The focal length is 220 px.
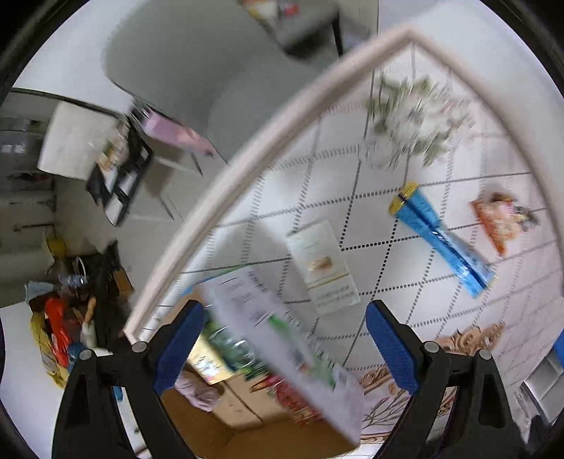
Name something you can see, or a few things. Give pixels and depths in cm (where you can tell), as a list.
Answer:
- black shelf [120,177]: 72.6 cm
- cardboard box [226,406]: 31.2 cm
- white packet [323,267]: 24.2 cm
- blue tube-shaped packet [442,240]: 19.6 cm
- orange snack bag [501,221]

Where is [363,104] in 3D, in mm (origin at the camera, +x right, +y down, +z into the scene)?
(95, -160, 208)

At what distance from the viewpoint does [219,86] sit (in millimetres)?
521

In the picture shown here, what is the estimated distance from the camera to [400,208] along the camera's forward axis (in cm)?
20.8

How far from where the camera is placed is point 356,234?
0.747 feet

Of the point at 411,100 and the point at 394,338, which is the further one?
the point at 411,100

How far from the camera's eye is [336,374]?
22.0cm

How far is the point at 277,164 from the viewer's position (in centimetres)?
24.7

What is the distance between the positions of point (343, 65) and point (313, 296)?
0.299 meters

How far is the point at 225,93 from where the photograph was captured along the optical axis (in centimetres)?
55.8

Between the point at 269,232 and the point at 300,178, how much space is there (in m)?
0.074

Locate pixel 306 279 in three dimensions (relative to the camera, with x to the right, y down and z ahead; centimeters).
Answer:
(2.6, 4.6, 24.9)

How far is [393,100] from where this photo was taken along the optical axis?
0.643 feet

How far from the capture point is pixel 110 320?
118.6cm

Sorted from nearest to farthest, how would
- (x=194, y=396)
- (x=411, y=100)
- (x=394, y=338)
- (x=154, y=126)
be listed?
1. (x=394, y=338)
2. (x=411, y=100)
3. (x=194, y=396)
4. (x=154, y=126)

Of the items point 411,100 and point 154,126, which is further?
point 154,126

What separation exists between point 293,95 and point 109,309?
187.5 cm

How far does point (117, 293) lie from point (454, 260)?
1.950m
